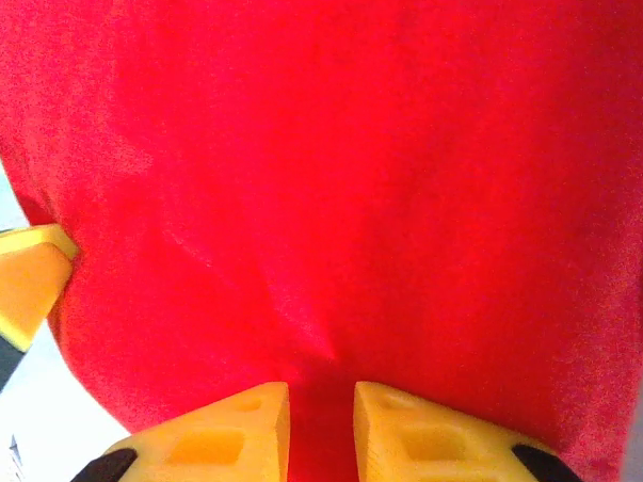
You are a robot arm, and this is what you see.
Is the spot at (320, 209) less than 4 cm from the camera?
no
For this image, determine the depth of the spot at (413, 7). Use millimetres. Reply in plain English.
The camera sees the spot at (413, 7) at a depth of 72 mm.
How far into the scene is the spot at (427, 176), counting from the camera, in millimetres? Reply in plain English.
The spot at (427, 176) is at a depth of 77 mm.
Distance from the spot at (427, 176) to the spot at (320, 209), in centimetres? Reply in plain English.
The distance from the spot at (320, 209) to the spot at (427, 176) is 2.4 cm.
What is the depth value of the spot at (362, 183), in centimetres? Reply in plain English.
The spot at (362, 183) appears at a camera distance of 8.3 cm.
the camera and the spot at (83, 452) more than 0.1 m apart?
yes
